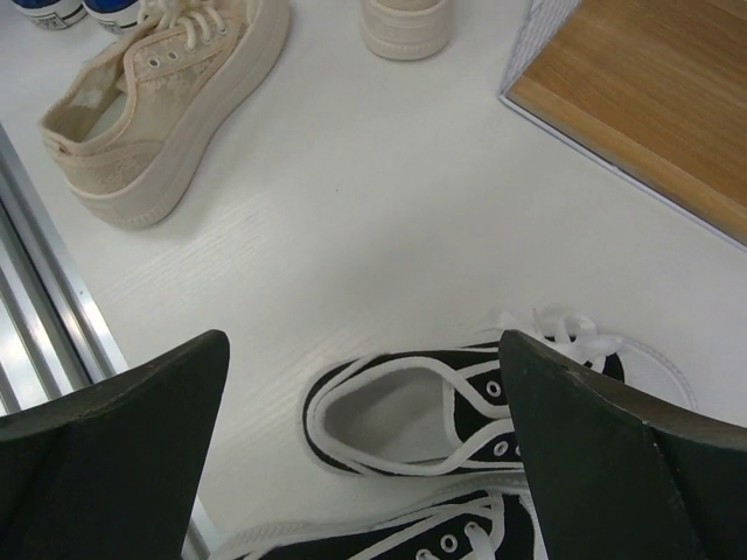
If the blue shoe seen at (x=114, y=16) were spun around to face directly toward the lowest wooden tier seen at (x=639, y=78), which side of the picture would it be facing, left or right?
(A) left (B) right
(B)
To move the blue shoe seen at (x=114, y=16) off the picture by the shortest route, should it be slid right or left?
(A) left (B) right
(A)
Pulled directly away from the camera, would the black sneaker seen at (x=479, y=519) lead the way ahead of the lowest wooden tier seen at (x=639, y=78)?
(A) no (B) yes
(A)
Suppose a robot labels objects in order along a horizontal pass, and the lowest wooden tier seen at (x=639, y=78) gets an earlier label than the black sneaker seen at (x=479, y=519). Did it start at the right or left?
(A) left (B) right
(B)
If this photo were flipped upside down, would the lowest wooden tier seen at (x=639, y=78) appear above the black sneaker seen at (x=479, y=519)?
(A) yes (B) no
(B)
